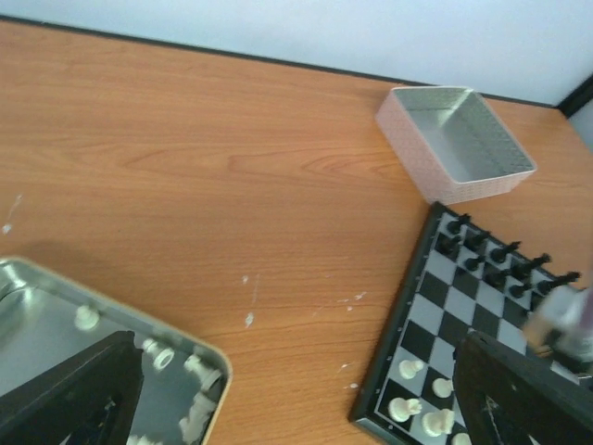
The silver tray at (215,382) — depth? I'd estimate 27.0 centimetres.
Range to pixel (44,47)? Maybe 42.5 centimetres.
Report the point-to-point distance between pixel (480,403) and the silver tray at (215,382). 22.3 centimetres
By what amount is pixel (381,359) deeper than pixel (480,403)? Pixel (381,359) is 23.6 centimetres farther back.
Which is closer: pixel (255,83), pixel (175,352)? Pixel (175,352) sits closer.
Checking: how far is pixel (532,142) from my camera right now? Close to 63.5 centimetres.
